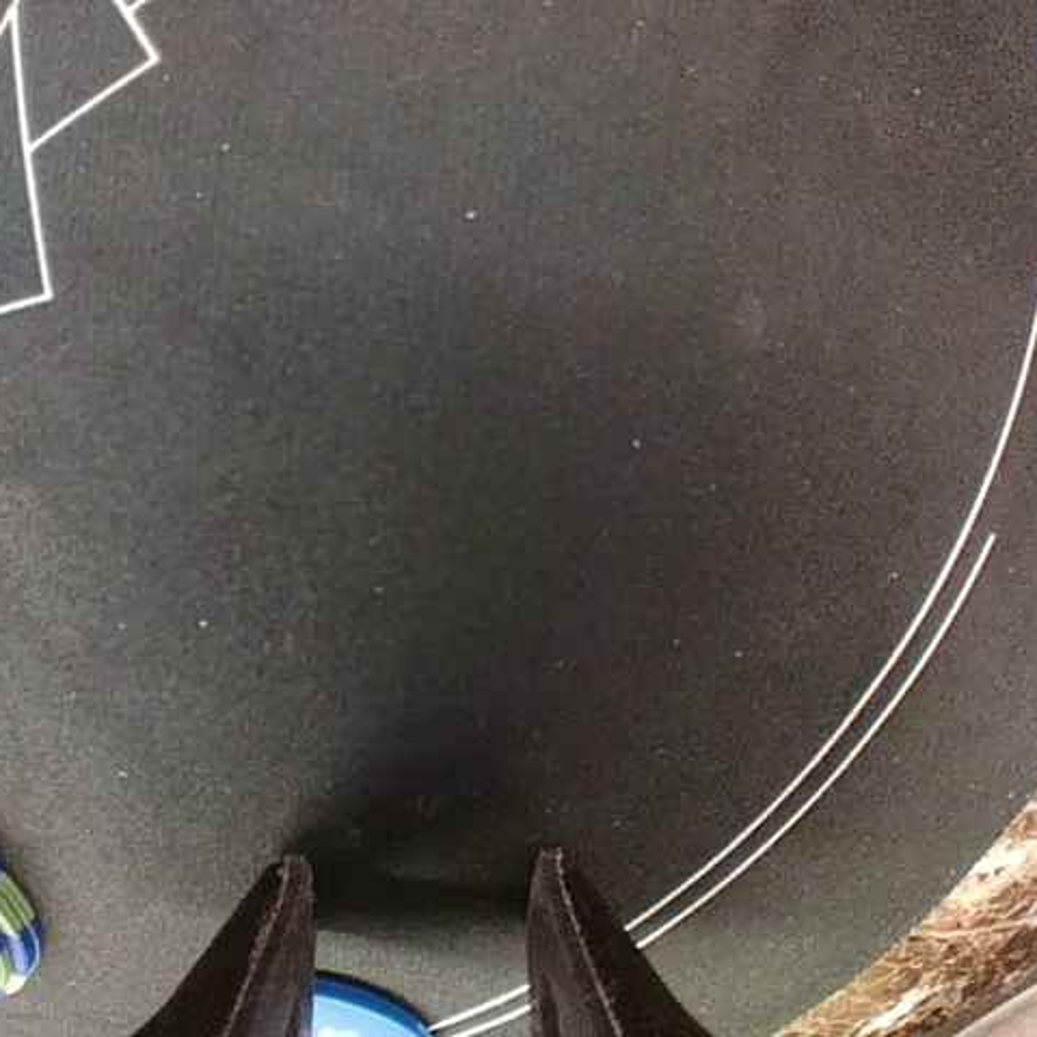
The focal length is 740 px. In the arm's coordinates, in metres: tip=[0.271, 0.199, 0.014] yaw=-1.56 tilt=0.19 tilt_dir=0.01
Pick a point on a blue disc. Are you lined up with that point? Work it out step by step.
Blue disc: pixel (348, 1009)
Spot straight below the gripper: (421, 894)
Gap right in the picture ≈ -0.011 m
Gap up in the picture ≈ -0.024 m
Picture right, in the arm's axes = (cos(yaw), sin(yaw)) = (cos(-1.56), sin(-1.56)) = (0.011, -1.000)
Picture up, in the arm's axes = (-sin(yaw), cos(yaw)) = (1.000, 0.011)
Move = gap right × picture right + gap up × picture up = -0.011 × (0.011, -1.000) + (-0.024) × (1.000, 0.011) = (-0.024, 0.011) m
Target = tip + move = (0.271, 0.199) + (-0.024, 0.011) = (0.247, 0.210) m
Length of the move = √((-0.024)² + 0.011²) = 0.026 m
Lined up (within 0.02 m)? 0.026 ≥ 0.02, so no
